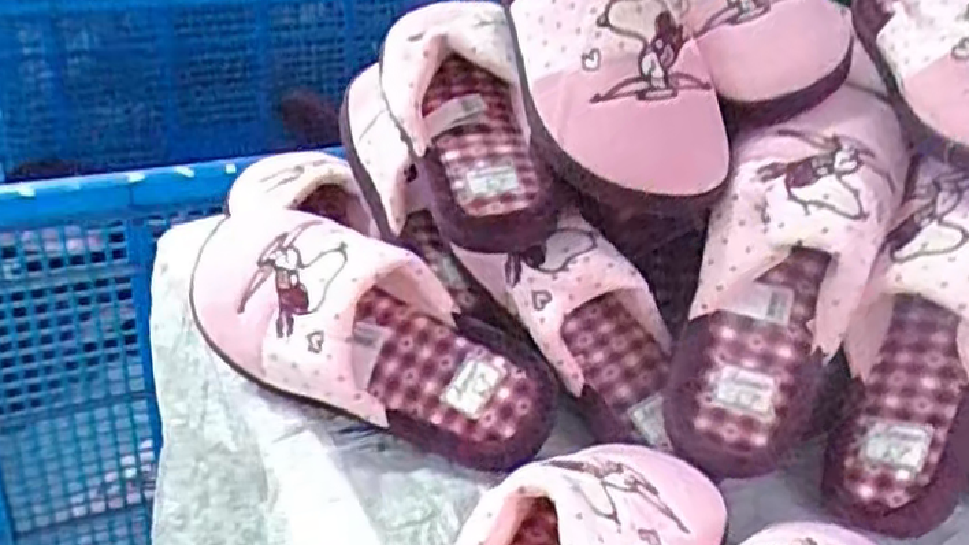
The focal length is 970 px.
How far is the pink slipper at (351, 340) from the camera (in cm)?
56.5
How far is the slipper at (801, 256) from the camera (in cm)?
55.4
